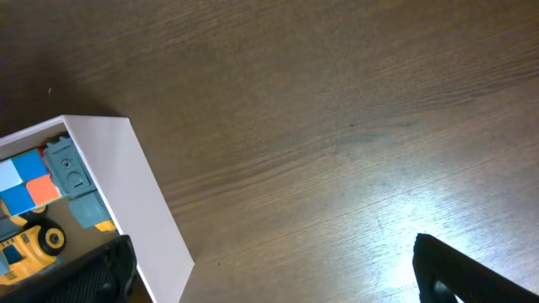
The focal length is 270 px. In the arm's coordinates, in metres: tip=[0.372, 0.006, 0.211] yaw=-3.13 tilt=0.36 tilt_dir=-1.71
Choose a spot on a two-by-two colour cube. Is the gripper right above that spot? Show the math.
Two-by-two colour cube: pixel (29, 190)
Where the gripper would land: (257, 166)
Offset right in the image: about -0.214 m
Offset up in the image: about -0.016 m
Image right, in the arm's axes = (cos(yaw), sin(yaw)) = (cos(-3.13), sin(-3.13)) = (-1.000, -0.012)
Image up, in the arm's axes = (-sin(yaw), cos(yaw)) = (0.012, -1.000)
Move = offset right * image right + offset up * image up = -0.214 * (-1.000, -0.012) + (-0.016) * (0.012, -1.000) = (0.214, 0.019) m
New position = tip + move = (0.372, 0.006) + (0.214, 0.019) = (0.586, 0.025) m
Distance to move = sqrt(0.214^2 + 0.019^2) = 0.215 m
Lined up (within 0.02 m)? 0.215 >= 0.02, so no
